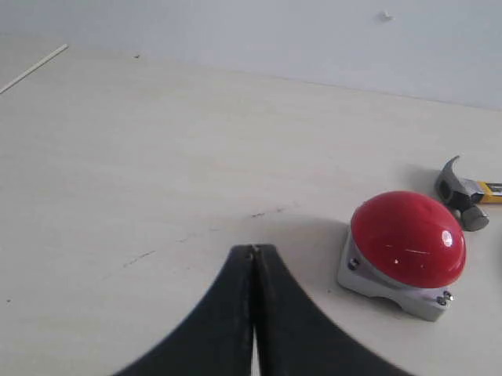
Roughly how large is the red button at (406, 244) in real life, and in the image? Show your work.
Physical size ≈ 8.6 cm
Endpoints: (387, 299), (425, 195)
Size in the image = √((425 − 387)² + (299 − 195)²) = 111 px
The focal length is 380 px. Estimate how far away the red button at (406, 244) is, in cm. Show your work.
Depth = focal length × physical size / size in the image = 380 × 8.6 / 111 = 29.4 cm
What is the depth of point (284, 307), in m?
0.080
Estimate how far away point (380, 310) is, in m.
0.310
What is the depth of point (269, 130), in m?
0.528
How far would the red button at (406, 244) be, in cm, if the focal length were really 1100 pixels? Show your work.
Depth = focal length × physical size / size in the image = 1100 × 8.6 / 111 = 85.2 cm
